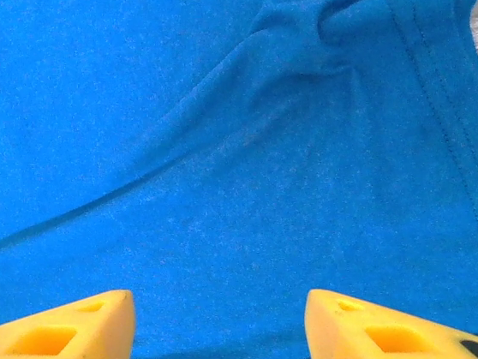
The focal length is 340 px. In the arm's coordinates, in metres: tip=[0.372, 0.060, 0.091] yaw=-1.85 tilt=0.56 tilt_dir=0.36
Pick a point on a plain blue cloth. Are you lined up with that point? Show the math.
Plain blue cloth: at (219, 148)
Spot straight below the gripper: (273, 250)
Gap right in the picture ≈ -0.027 m
Gap up in the picture ≈ 0.051 m
Picture right, in the arm's axes = (cos(yaw), sin(yaw)) = (cos(-1.85), sin(-1.85)) = (-0.276, -0.961)
Picture up, in the arm's axes = (-sin(yaw), cos(yaw)) = (0.961, -0.276)
Move = gap right * picture right + gap up * picture up = -0.027 * (-0.276, -0.961) + 0.051 * (0.961, -0.276) = (0.056, 0.012) m
Target = tip + move = (0.372, 0.060) + (0.056, 0.012) = (0.428, 0.072) m
Length of the move = sqrt(0.056^2 + 0.012^2) = 0.057 m
Lined up (within 0.02 m)? 0.057 >= 0.02, so no
